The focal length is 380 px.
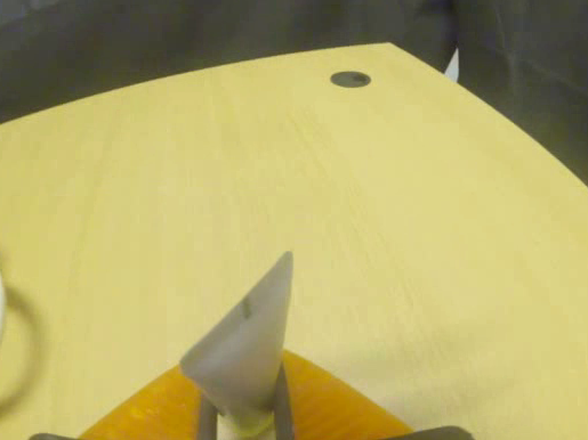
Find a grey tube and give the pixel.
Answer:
[246, 334]

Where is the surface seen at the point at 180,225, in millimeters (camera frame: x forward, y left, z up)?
(290, 92, -6)

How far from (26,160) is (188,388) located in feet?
1.451

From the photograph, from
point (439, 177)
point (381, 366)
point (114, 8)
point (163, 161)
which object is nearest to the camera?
point (381, 366)

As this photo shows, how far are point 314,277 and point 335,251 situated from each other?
0.096ft

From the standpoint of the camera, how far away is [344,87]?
453 mm

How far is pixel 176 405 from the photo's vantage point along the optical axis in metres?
0.103

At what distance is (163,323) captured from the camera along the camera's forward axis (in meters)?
0.224

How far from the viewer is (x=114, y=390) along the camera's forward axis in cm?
18.6

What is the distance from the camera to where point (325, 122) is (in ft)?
1.298

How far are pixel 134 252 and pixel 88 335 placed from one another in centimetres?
8.6

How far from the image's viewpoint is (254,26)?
2.002 ft

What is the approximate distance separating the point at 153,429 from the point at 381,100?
1.447ft

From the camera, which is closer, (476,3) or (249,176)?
(249,176)

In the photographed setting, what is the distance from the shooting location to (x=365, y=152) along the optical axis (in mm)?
354

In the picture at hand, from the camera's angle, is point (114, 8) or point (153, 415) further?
point (114, 8)

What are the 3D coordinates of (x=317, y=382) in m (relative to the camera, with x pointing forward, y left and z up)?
(0.123, -0.011, -0.068)

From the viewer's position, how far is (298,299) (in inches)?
9.36
